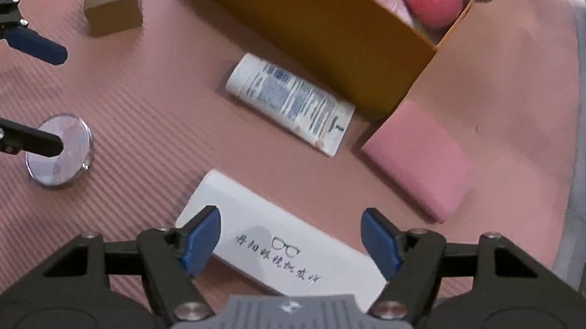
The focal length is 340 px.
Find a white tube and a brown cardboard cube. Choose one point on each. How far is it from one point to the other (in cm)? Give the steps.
White tube: pixel (291, 101), depth: about 27.8 cm
Brown cardboard cube: pixel (113, 1), depth: about 26.7 cm
Offset across the image: about 20.3 cm
Depth offset = 27.8 - 26.7 = 1.1 cm
Distance = sqrt(offset across the image^2 + depth offset^2) = sqrt(20.3^2 + 1.1^2) = 20.3 cm
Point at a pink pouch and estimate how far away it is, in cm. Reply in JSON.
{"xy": [421, 164], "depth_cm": 27.2}
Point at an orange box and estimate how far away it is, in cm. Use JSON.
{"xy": [297, 11], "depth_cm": 27.2}
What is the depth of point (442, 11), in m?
0.35
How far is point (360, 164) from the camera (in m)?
0.28
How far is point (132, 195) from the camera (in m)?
0.24
